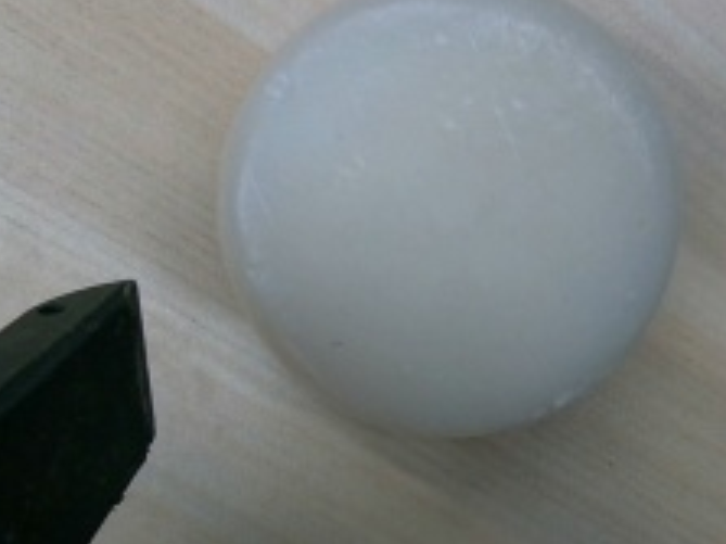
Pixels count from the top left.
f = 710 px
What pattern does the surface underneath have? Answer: It has a light wood-grain pattern with fine streaks running diagonally.
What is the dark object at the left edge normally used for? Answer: It looks like a gripper finger, which is normally used for grasping and holding objects.
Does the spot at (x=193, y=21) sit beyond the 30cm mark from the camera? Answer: no
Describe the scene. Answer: A round, whitish object with smooth, rounded edges rests on a light wood-look surface. A dark, angular piece that looks like a gripper finger enters from the lower left. The image is somewhat blurry.
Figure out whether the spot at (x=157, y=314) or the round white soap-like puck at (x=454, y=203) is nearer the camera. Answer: the round white soap-like puck at (x=454, y=203)
